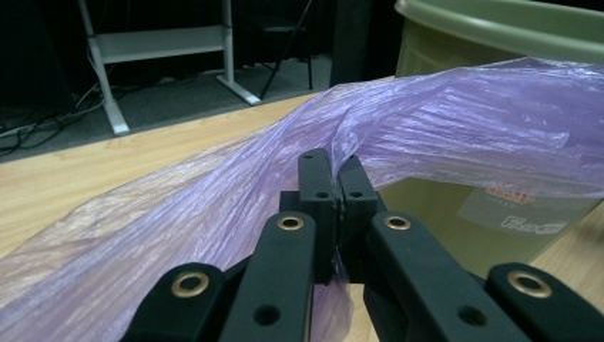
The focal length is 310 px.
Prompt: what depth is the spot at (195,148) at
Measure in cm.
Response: 38.9 centimetres.

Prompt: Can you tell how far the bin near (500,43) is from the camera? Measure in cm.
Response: 15.8 centimetres from the camera.

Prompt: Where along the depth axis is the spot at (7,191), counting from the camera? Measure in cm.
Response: The camera is 30.0 centimetres from the spot at (7,191).

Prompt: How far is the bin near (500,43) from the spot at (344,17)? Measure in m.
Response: roughly 1.434 metres

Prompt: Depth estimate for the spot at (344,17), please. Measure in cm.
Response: That's 143.4 centimetres.

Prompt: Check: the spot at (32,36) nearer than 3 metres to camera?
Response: Yes.

